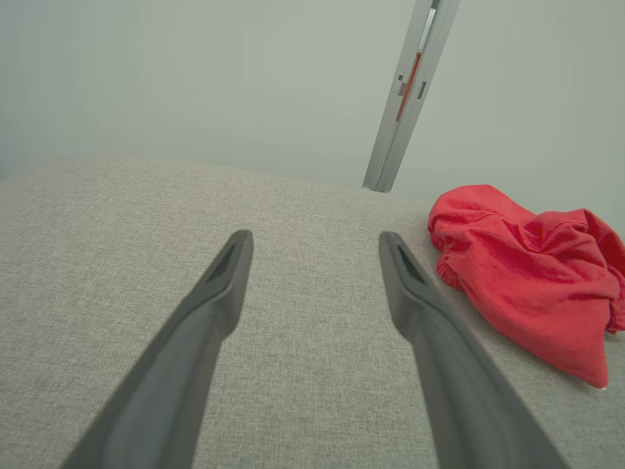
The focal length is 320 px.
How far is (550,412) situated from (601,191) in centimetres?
83.9

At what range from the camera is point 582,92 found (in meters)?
0.658

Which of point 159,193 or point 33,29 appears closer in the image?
point 159,193

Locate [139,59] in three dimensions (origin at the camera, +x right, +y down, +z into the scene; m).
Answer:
(-0.363, -0.368, 0.634)

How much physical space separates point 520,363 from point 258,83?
25.66 inches

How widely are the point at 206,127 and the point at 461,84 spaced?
1.853ft

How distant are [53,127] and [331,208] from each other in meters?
0.756

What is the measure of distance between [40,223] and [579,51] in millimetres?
936

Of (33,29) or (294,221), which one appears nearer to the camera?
(294,221)

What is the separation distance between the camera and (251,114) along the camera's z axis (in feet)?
2.277

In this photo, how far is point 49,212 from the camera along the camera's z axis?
0.294 metres

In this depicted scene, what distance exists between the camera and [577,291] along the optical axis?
0.789 feet

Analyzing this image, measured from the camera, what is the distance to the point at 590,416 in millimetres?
219

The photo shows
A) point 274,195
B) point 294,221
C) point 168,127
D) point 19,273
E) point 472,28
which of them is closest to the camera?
point 19,273

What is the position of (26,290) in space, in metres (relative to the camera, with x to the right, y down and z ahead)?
(-0.206, 0.040, 0.218)

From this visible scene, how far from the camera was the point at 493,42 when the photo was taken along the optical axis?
0.609 meters

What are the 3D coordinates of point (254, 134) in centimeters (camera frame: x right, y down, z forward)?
(-13.3, -23.2, 71.9)

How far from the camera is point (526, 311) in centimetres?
24.1

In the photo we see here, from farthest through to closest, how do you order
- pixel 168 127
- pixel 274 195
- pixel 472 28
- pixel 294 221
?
pixel 168 127
pixel 472 28
pixel 274 195
pixel 294 221

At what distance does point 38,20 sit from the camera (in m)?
0.593

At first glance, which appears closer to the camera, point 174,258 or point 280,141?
point 174,258

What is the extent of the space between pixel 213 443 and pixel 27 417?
3.93 inches

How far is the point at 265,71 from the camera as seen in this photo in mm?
644
